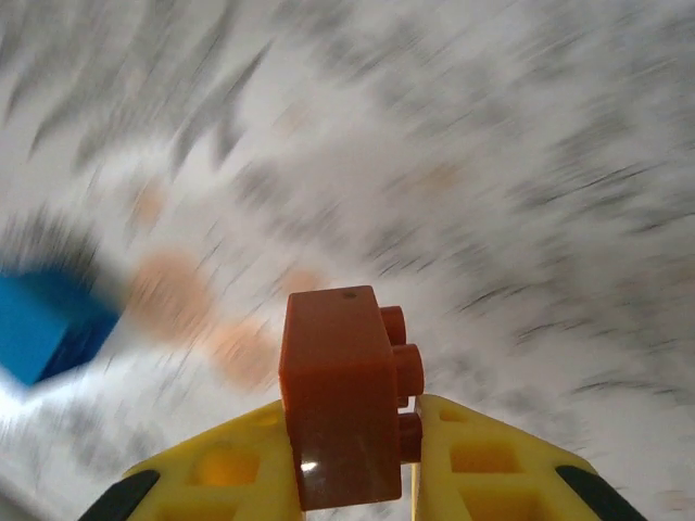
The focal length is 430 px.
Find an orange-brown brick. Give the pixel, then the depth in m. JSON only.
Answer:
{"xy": [339, 380], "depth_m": 0.069}

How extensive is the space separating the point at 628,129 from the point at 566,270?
5.6cm

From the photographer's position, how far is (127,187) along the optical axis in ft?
0.581

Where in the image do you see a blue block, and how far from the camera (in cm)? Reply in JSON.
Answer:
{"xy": [49, 319], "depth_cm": 15.0}

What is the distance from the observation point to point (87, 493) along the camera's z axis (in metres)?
0.187

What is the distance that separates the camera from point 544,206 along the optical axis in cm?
16.0

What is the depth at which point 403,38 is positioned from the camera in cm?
16.2

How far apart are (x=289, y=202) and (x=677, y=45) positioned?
15.3 centimetres

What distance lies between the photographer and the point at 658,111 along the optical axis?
153mm

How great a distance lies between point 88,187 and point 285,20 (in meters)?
0.108

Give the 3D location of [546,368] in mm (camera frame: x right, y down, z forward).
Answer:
(76, 42, 163)

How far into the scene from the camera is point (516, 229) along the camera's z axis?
161 mm

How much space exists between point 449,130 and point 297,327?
4.42 inches

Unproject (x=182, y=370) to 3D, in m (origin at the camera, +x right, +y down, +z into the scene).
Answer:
(-0.071, 0.047, 0.179)

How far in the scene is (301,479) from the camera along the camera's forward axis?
0.060m

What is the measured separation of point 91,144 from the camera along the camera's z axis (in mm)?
178
